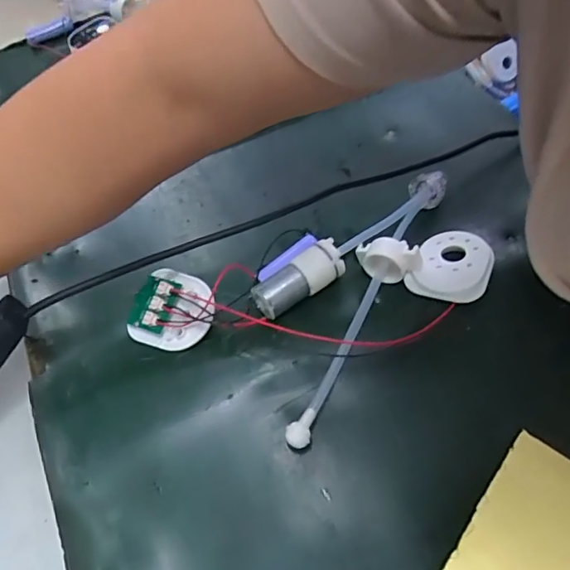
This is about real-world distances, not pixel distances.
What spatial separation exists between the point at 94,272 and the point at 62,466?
0.452 ft

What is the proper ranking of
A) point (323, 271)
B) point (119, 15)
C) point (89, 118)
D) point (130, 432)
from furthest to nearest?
point (119, 15)
point (323, 271)
point (130, 432)
point (89, 118)

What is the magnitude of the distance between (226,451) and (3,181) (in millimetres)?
181

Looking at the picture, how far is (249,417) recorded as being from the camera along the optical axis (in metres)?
0.290

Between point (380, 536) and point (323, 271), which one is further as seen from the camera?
point (323, 271)

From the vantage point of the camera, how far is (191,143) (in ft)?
0.893

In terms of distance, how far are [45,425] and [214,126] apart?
7.67 inches

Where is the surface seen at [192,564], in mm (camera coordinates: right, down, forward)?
(-46, 139, 251)

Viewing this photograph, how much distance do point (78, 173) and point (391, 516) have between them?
237mm

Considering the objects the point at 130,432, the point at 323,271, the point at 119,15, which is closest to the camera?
the point at 130,432

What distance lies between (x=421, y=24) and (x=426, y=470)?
22.0 cm

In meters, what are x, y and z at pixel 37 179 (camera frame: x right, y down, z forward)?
(-0.124, -0.053, 0.253)

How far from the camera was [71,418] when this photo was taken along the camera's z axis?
296mm

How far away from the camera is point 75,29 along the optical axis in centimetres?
54.0

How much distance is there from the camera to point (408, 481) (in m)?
0.271

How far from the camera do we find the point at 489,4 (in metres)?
0.212

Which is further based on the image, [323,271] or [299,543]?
[323,271]

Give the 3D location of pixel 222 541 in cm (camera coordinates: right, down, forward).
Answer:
(-3.2, 13.0, 25.7)

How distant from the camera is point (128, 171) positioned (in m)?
0.265

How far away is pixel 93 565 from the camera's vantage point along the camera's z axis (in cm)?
24.7

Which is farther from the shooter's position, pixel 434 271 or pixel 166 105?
pixel 434 271

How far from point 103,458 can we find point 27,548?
0.057m

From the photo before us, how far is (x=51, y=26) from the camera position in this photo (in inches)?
21.26
